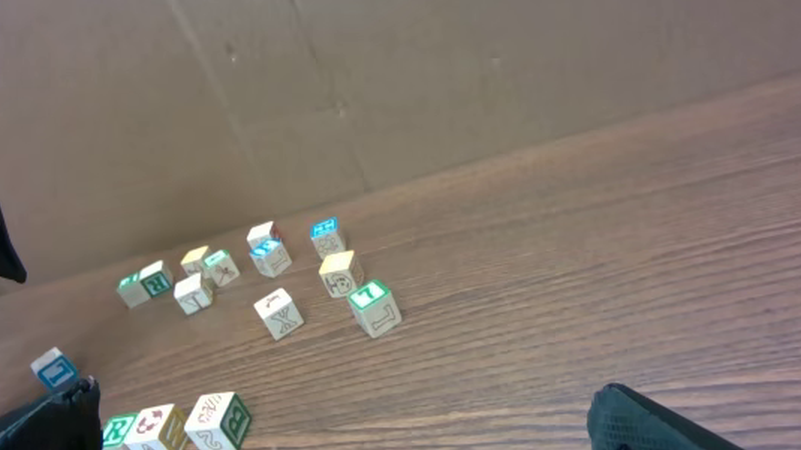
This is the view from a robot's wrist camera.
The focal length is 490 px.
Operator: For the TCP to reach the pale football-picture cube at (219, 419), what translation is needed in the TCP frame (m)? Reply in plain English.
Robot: In gripper coordinates, the offset from the fingertips to the pale football-picture cube at (219, 419) is 0.098 m left, 0.187 m down and 0.177 m forward.
